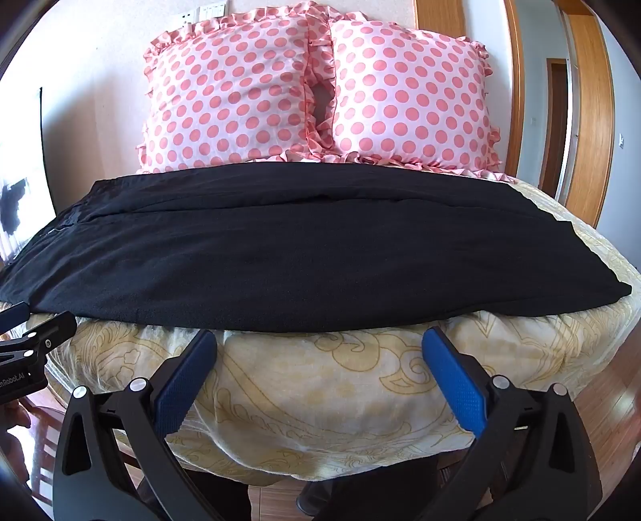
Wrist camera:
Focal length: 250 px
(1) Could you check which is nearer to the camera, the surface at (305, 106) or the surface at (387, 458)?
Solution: The surface at (387, 458) is nearer.
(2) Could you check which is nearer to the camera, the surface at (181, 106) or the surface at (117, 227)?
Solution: The surface at (117, 227) is nearer.
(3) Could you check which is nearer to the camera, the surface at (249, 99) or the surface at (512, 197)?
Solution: The surface at (512, 197) is nearer.
